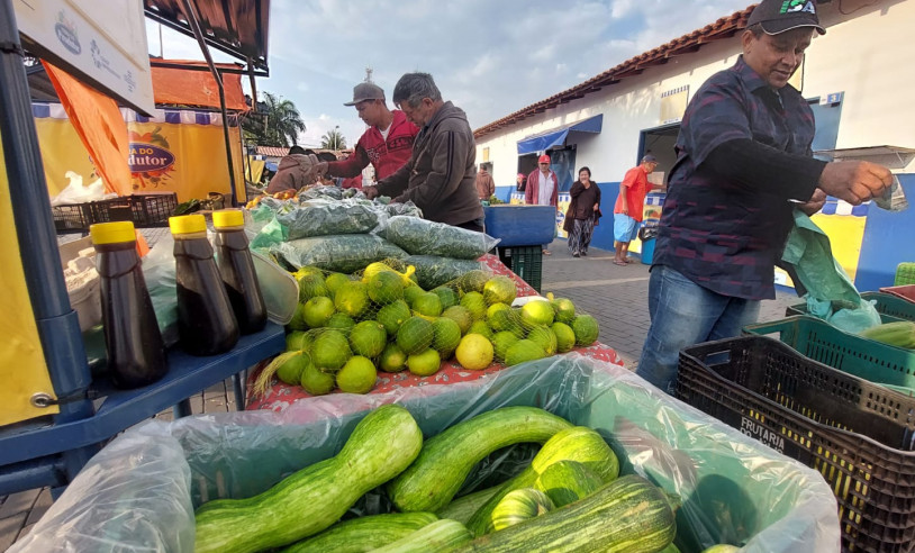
Which of the green zucchini seen at (464, 454) and pixel (696, 260) is at the greater distance from the camera? pixel (696, 260)
Which of the vegetable display table seen at (410, 380) and the plastic bag of greens seen at (336, 252) is at the greater distance from the camera? plastic bag of greens
Which of pixel (398, 337) and the plastic bottle of honey seen at (126, 308) is at the greater distance from the camera? pixel (398, 337)
